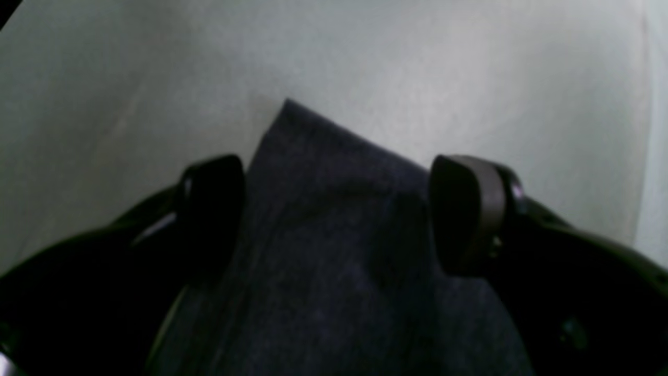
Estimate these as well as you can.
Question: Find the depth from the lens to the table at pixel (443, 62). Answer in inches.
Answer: 6.3 inches

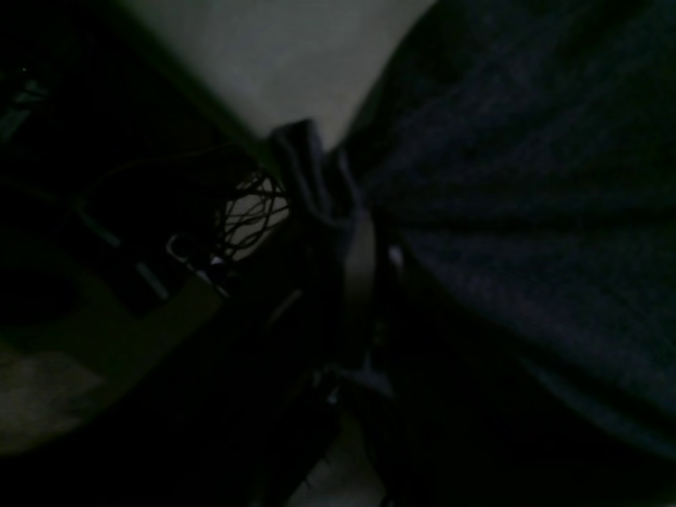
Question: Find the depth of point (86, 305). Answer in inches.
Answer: 30.8 inches

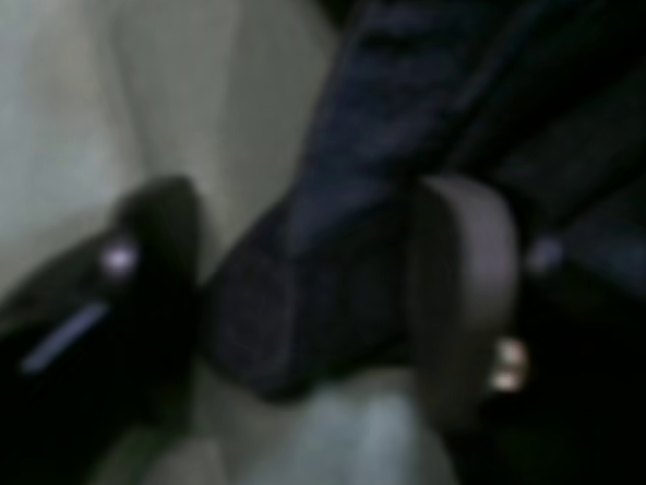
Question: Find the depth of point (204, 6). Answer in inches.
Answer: 4.4 inches

